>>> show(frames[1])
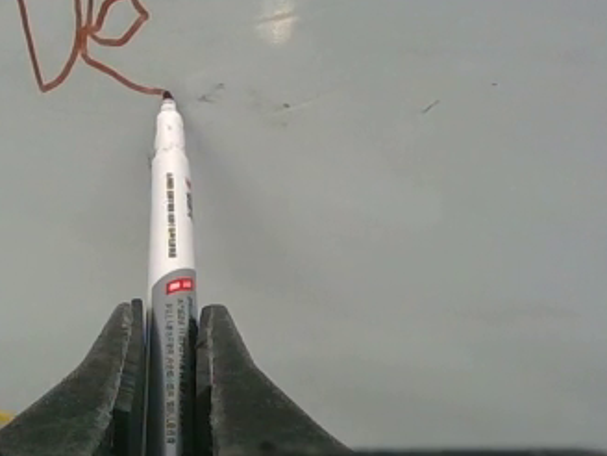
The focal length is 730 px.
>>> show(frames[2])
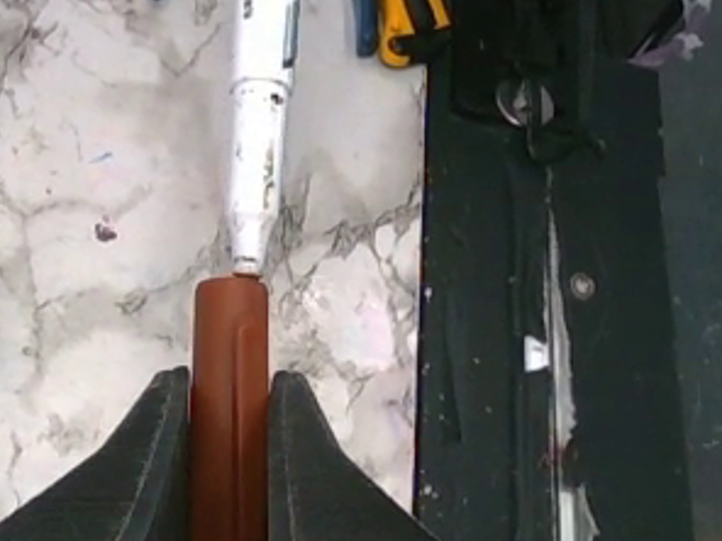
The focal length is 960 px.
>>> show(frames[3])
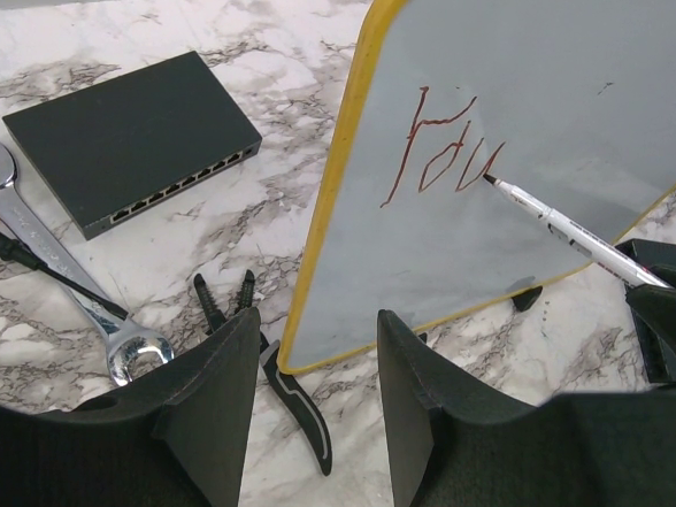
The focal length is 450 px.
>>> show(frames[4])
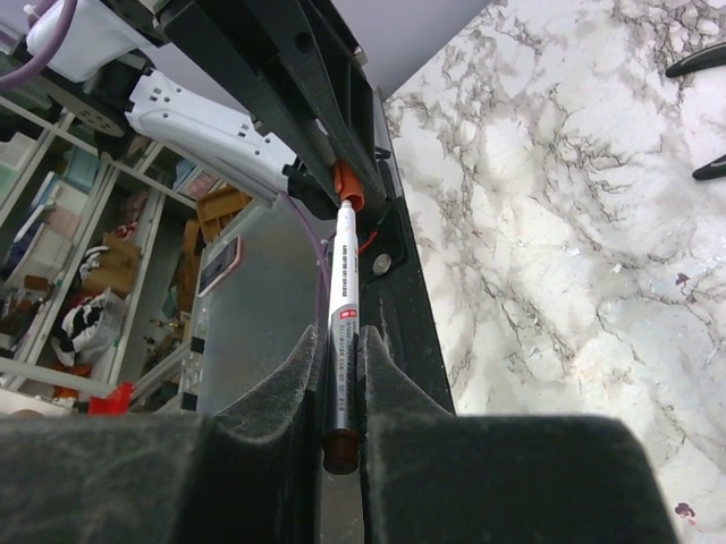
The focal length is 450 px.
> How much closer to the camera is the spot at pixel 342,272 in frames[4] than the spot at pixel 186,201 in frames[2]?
24.9 centimetres
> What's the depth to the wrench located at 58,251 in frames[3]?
Around 31.4 centimetres
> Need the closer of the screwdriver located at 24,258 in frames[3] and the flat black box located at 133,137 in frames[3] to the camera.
The screwdriver
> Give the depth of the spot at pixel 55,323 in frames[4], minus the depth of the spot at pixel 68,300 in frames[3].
156.6 centimetres
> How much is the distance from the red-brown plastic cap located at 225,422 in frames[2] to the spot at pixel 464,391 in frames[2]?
Around 29.7 centimetres
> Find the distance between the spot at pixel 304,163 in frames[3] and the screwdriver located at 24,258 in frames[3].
Around 23.1 centimetres
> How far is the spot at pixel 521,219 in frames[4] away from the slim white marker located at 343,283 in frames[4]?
Around 33.2 centimetres
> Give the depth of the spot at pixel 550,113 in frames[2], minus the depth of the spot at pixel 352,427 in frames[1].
21.6 centimetres
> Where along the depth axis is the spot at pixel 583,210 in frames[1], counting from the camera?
Around 19.7 centimetres
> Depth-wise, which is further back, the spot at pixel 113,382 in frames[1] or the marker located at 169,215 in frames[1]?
The marker located at 169,215 in frames[1]
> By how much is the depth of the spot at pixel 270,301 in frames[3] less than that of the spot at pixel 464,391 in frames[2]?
5.7 centimetres
